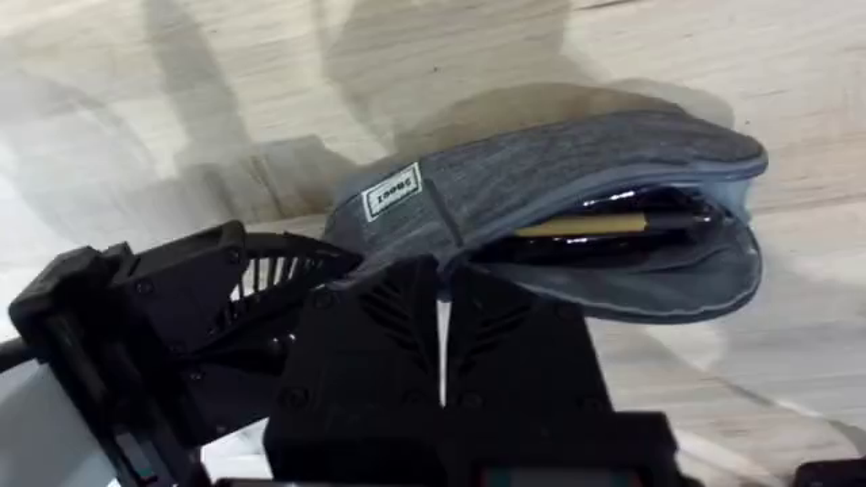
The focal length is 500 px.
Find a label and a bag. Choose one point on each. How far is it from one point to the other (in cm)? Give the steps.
Label: at (398, 188), depth ≈ 25.9 cm
Bag: at (440, 209), depth ≈ 23.4 cm
Gap in the image plane ≈ 2.5 cm
Depth gap = 25.9 − 23.4 = 2.5 cm
Distance = √(gap in the image plane² + depth gap²) = √(2.5² + 2.5²) = 3.5 cm
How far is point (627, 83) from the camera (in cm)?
26.7
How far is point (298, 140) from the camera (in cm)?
29.4
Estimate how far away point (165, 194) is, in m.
0.318
